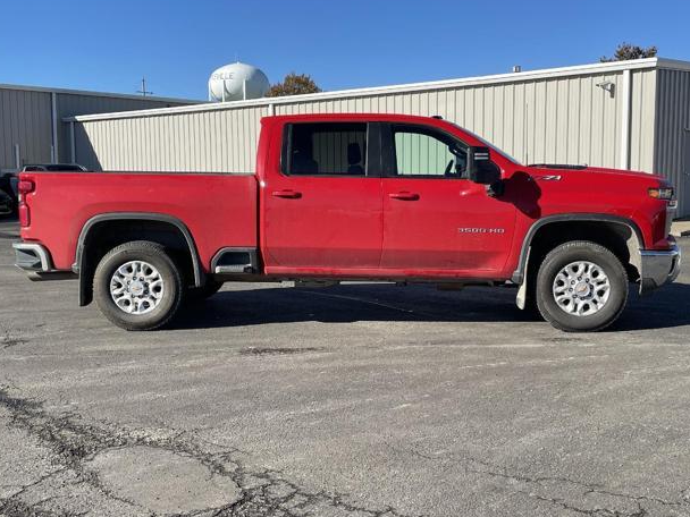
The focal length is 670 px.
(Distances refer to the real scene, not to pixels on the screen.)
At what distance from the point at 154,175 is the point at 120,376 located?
2164 mm

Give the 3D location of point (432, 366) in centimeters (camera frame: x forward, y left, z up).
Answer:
(542, -72, -88)

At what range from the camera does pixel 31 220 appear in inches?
257

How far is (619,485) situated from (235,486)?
1.92m

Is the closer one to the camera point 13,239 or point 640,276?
point 640,276

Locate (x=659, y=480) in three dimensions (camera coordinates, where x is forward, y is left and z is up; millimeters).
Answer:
(3406, -1613, -1136)

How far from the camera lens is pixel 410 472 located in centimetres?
350

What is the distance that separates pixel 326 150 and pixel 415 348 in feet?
6.97

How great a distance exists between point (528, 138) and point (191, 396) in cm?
1604

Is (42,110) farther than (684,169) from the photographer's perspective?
Yes

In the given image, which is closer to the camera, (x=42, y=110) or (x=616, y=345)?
(x=616, y=345)

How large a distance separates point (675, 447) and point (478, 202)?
304 centimetres

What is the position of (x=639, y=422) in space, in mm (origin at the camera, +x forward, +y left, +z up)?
(4193, -1857, -1034)

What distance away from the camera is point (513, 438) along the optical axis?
12.9 feet

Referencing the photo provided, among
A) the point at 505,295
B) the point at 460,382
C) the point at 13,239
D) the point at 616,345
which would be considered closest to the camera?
the point at 460,382

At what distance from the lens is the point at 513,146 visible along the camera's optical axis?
1915cm

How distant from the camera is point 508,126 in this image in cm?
1907

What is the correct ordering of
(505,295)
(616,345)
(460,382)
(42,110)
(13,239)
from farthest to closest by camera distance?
1. (42,110)
2. (13,239)
3. (505,295)
4. (616,345)
5. (460,382)

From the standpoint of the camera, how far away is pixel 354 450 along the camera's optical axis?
3781mm

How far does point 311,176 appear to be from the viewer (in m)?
6.45

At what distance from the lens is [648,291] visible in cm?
649

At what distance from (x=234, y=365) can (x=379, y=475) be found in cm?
232

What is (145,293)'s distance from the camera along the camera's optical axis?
666cm
